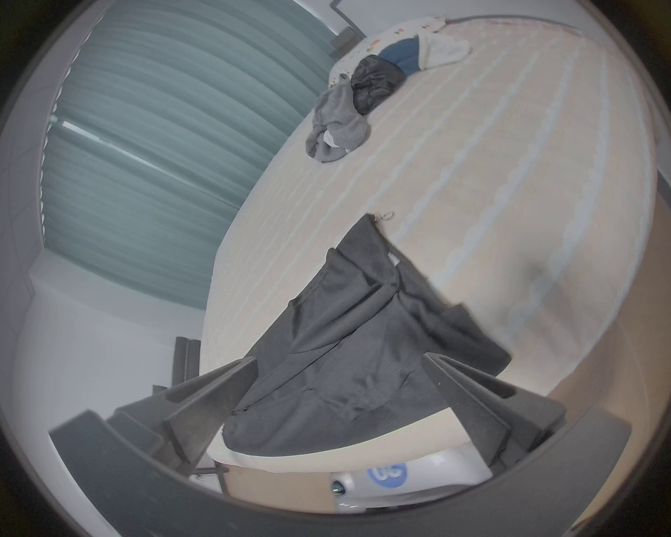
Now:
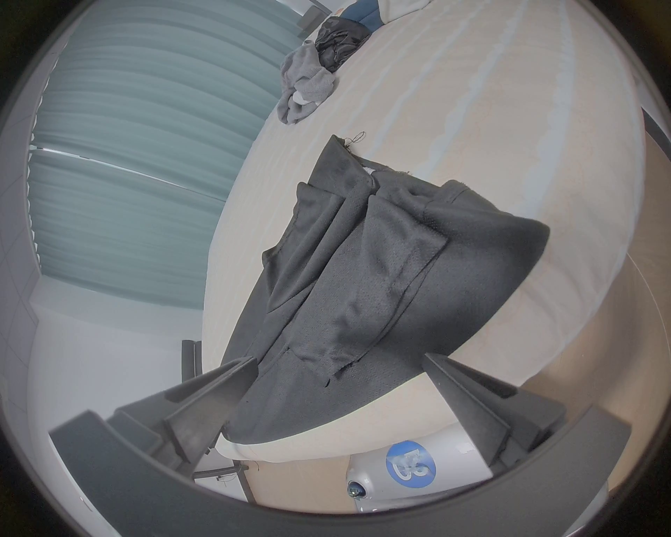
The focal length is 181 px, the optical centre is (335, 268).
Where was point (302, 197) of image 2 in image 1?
[331, 262]
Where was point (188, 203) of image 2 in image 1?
[200, 205]
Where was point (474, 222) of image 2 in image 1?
[464, 344]
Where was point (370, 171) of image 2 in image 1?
[395, 262]
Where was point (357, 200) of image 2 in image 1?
[383, 294]
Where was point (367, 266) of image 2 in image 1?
[386, 353]
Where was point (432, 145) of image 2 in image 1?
[450, 255]
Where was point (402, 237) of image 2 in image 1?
[415, 342]
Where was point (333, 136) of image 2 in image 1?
[367, 215]
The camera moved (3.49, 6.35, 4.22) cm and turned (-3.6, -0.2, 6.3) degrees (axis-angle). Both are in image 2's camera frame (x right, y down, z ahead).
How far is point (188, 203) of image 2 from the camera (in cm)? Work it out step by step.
In image 1: (200, 205)
Lens distortion: too large to triangulate
Depth ≈ 134.1 cm
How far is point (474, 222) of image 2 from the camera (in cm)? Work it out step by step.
In image 1: (464, 344)
Lens distortion: too large to triangulate
Depth ≈ 7.6 cm
